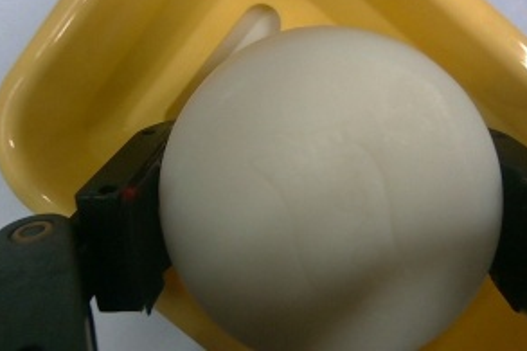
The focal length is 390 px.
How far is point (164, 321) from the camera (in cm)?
12.9
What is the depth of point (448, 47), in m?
0.073
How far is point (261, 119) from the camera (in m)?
0.069
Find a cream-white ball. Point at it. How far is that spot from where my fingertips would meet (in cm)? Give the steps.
Where the fingertips would meet: pixel (317, 157), depth ~ 11.2 cm
Cream-white ball: pixel (331, 186), depth ~ 6.8 cm
Forward = object depth - fingertip depth = 6.8 - 11.2 = -4.4 cm
Right of the fingertips ~ -0.2 cm
Down from the fingertips ~ 0.2 cm
Distance = sqrt(forward**2 + right**2 + down**2) = sqrt((-4.4)**2 + (-0.2)**2 + 0.2**2) = 4.4 cm
